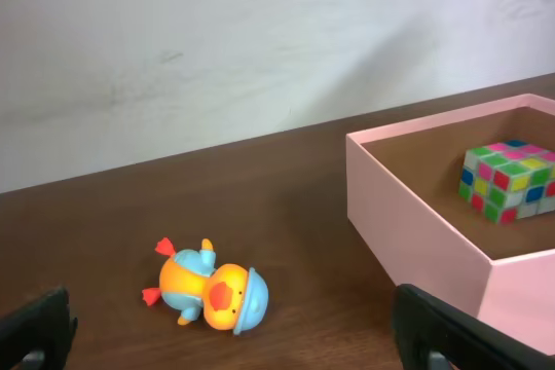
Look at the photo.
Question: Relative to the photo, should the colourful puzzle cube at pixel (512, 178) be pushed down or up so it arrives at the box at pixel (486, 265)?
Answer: down

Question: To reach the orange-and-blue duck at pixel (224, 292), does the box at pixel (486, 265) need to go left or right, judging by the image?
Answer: left

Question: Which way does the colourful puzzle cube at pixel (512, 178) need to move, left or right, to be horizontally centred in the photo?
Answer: left

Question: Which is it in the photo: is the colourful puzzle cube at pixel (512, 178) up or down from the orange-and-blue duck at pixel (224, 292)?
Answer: up

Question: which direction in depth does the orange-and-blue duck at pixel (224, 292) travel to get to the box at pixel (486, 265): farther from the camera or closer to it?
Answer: closer

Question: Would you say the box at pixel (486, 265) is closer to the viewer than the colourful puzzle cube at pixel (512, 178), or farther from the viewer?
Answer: closer

